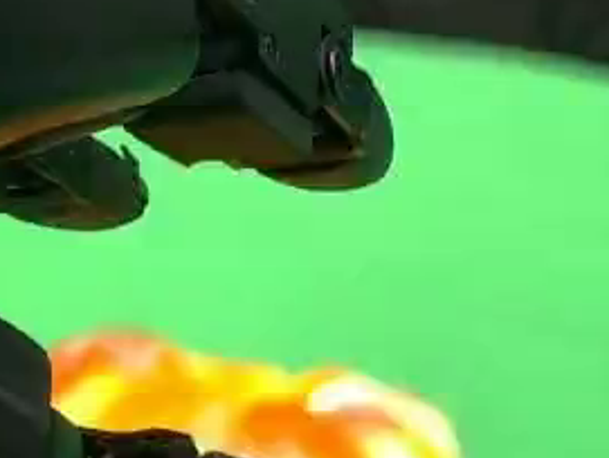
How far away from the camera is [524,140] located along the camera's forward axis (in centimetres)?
44.8

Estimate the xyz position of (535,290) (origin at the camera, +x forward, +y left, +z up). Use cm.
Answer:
(30.8, -7.8, -2.2)

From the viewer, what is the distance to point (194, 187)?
1.283 ft

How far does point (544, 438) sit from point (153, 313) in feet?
0.423

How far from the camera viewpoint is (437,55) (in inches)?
23.26

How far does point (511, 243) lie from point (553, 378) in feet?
0.293

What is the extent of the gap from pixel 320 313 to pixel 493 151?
0.570 ft

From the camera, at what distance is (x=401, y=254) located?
0.333m

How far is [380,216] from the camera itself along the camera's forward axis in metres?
0.365

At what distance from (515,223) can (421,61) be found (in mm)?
243

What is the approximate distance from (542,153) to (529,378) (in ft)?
0.635

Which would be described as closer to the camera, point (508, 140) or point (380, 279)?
point (380, 279)

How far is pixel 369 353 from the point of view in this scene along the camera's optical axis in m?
0.271

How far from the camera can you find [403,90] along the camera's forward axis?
1.717ft

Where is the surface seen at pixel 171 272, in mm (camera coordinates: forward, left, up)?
(317, 48, -16)

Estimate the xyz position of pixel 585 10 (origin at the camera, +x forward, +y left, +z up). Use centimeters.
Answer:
(91.2, -26.9, 21.0)

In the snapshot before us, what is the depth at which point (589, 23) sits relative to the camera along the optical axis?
91.5 centimetres

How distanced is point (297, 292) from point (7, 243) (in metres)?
0.117

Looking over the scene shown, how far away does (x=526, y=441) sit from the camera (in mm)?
233
